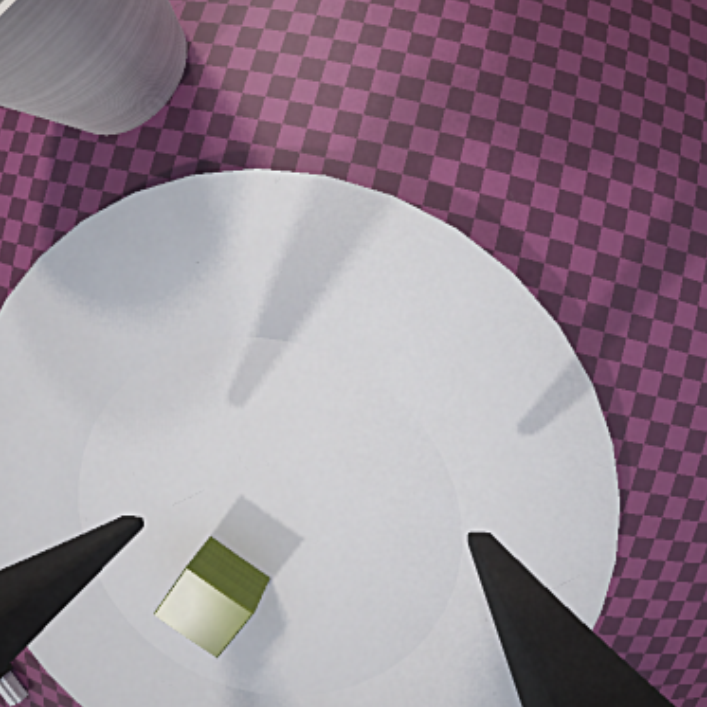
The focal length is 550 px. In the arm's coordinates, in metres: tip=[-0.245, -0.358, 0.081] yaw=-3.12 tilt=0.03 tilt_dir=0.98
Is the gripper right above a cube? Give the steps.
Cube: at (213, 598)
Spot straight below the gripper: (318, 488)
Offset right in the picture ≈ -0.031 m
Offset up in the picture ≈ -0.030 m
Picture right, in the arm's axes = (cos(yaw), sin(yaw)) = (cos(-3.12), sin(-3.12)) = (-1.000, -0.022)
Picture up, in the arm's axes = (-sin(yaw), cos(yaw)) = (0.022, -1.000)
Move = offset right × picture right + offset up × picture up = -0.031 × (-1.000, -0.022) + (-0.030) × (0.022, -1.000) = (0.030, 0.031) m
New position = tip + move = (-0.245, -0.358) + (0.030, 0.031) = (-0.215, -0.327) m
Length of the move = √(0.030² + 0.031²) = 0.043 m
Lined up (within 0.02 m)? 0.043 ≥ 0.02, so no
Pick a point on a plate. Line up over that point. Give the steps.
Plate: at (292, 450)
Spot straight below the gripper: (318, 488)
Offset right in the picture ≈ -0.008 m
Offset up in the picture ≈ 0.013 m
Picture right, in the arm's axes = (cos(yaw), sin(yaw)) = (cos(-3.12), sin(-3.12)) = (-1.000, -0.022)
Picture up, in the arm's axes = (-sin(yaw), cos(yaw)) = (0.022, -1.000)
Move = offset right × picture right + offset up × picture up = -0.008 × (-1.000, -0.022) + 0.013 × (0.022, -1.000) = (0.008, -0.013) m
New position = tip + move = (-0.245, -0.358) + (0.008, -0.013) = (-0.237, -0.371) m
Length of the move = √(0.008² + (-0.013)²) = 0.015 m
Already lined up (within 0.02 m)? 0.015 < 0.02, so yes
